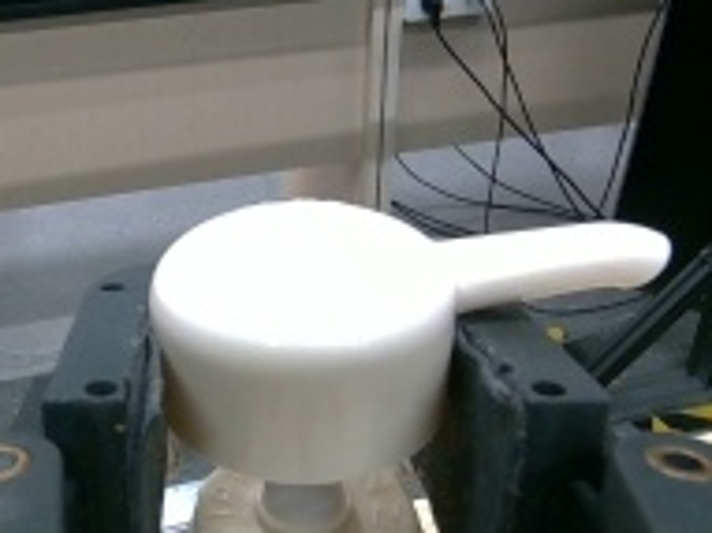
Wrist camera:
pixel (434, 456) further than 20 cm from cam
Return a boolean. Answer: False
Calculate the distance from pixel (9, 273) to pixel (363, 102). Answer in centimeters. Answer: 95.4 cm.
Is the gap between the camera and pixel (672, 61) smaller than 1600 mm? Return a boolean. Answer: True
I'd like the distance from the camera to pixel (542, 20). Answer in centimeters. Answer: 156.6 cm.
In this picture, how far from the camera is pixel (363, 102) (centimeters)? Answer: 154.1 cm.
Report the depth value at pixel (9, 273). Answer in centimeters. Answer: 184.7 cm.
